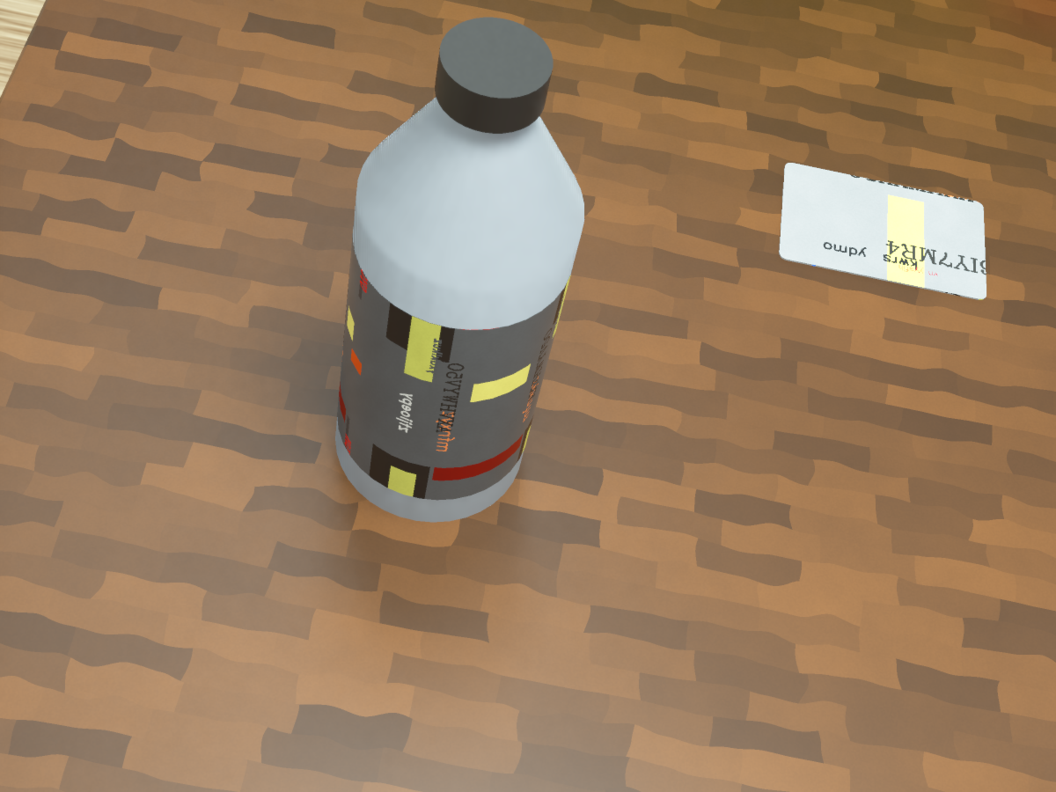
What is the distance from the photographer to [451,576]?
0.538m

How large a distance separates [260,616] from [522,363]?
0.404ft

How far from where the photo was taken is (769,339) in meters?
0.617

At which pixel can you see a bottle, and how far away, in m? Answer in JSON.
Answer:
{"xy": [457, 282], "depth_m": 0.444}

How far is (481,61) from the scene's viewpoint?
41.6 centimetres

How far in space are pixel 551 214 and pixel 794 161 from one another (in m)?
0.256

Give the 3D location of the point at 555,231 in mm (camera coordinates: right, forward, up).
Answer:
(8, 450, 46)

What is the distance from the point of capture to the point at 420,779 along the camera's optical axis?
1.629 feet

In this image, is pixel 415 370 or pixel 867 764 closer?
pixel 415 370

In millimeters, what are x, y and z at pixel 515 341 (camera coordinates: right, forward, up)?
(-4, 472, 16)

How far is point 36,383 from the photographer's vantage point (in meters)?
0.558

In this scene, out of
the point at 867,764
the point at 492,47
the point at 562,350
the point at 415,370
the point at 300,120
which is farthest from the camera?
the point at 300,120

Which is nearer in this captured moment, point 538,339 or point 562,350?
point 538,339

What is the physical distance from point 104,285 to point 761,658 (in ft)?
0.890

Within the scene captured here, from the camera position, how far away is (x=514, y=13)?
0.701m

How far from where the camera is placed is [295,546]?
536mm

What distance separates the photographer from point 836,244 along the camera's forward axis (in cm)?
65.0

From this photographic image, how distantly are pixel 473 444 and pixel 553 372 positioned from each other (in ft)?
0.290
